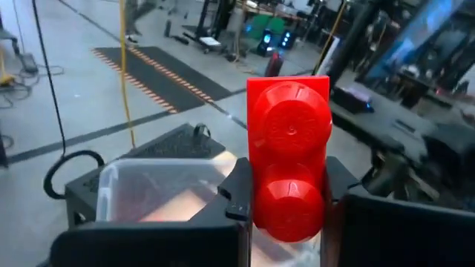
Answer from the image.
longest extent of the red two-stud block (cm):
5.8
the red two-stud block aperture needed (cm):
2.7
